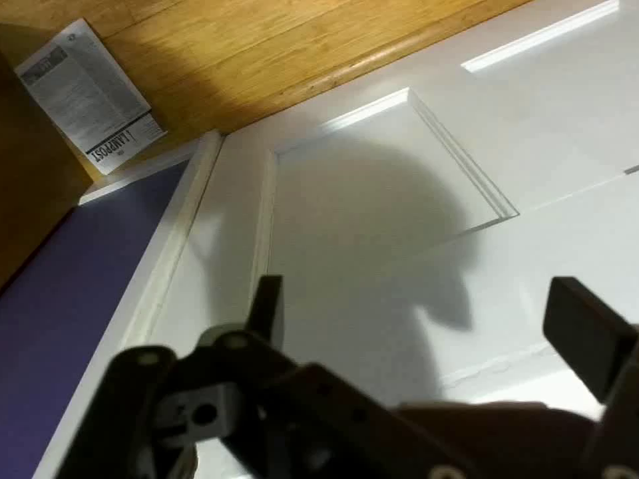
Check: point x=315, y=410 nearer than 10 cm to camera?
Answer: Yes.
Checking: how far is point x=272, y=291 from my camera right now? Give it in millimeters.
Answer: 147 mm.
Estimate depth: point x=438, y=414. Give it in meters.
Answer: 0.098 m.
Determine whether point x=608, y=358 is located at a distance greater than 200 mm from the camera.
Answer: No.
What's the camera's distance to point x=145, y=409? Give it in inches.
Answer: 3.7 in.
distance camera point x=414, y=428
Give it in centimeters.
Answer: 8.0 cm.
